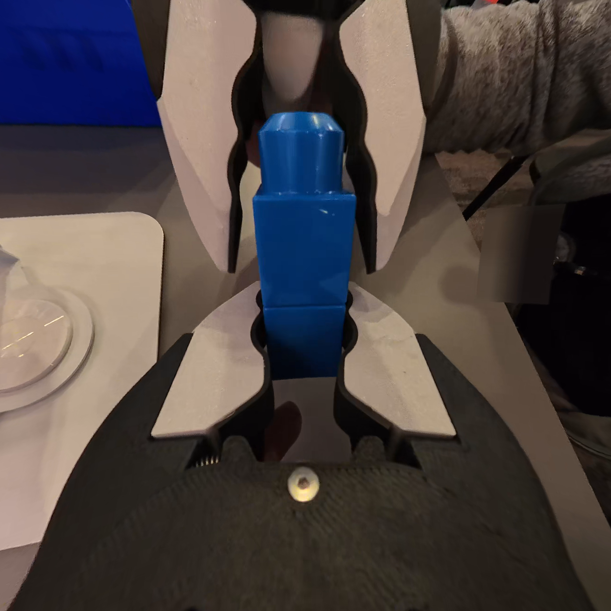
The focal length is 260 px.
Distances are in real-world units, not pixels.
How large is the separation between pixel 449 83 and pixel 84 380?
364 millimetres

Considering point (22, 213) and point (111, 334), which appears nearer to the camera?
point (111, 334)

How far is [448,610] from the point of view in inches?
1.42

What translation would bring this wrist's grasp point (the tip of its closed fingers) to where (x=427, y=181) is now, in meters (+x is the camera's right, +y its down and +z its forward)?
(0.136, -0.127, 0.142)

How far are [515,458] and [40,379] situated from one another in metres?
0.243

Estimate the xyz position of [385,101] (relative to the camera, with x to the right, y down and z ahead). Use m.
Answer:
(0.027, -0.069, 0.087)

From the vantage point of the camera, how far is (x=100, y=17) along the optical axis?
0.190 metres

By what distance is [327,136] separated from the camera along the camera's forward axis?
0.072 metres

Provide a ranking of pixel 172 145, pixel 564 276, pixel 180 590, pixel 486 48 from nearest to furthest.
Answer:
1. pixel 180 590
2. pixel 172 145
3. pixel 486 48
4. pixel 564 276

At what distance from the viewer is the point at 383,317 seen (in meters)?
0.100

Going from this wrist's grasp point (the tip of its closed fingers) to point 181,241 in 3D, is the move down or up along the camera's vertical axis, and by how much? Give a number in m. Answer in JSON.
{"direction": "up", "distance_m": 0.046}

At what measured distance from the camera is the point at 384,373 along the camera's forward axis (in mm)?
76

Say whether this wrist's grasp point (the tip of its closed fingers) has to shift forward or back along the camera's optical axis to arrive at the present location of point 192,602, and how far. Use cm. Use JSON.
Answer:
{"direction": "back", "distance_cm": 10.6}

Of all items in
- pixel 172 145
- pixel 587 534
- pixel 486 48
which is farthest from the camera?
pixel 486 48

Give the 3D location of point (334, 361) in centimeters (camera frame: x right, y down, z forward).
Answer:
(1.3, 2.4, 11.1)

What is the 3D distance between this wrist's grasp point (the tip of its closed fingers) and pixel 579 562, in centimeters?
24.5

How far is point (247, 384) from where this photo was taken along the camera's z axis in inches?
2.87

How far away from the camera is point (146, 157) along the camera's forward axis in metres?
0.259

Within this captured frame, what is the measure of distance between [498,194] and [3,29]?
185.5 cm

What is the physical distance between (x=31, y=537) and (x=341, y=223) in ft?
0.750

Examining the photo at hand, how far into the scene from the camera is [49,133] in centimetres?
25.7

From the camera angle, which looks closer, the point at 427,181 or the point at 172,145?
the point at 172,145

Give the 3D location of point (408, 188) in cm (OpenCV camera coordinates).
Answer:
(3.7, -4.2, 9.2)

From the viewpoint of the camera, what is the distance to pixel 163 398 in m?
0.069

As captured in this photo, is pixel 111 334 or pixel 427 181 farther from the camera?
pixel 427 181

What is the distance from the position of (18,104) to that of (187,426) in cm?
36.8

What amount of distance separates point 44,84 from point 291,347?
33.3 cm
